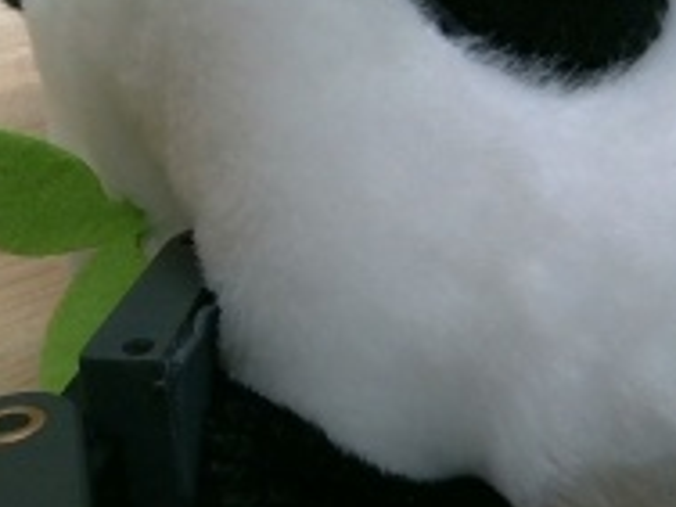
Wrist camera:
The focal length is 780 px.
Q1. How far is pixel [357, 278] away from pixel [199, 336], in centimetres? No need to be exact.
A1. ~2 centimetres

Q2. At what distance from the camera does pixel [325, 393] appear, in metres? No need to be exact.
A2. ~0.09 metres

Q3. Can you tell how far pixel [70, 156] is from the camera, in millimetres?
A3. ~117 millimetres

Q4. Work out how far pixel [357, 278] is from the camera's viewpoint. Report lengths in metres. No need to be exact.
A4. ~0.09 metres

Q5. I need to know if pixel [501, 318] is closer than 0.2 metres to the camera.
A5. yes

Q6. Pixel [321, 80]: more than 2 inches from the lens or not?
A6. yes

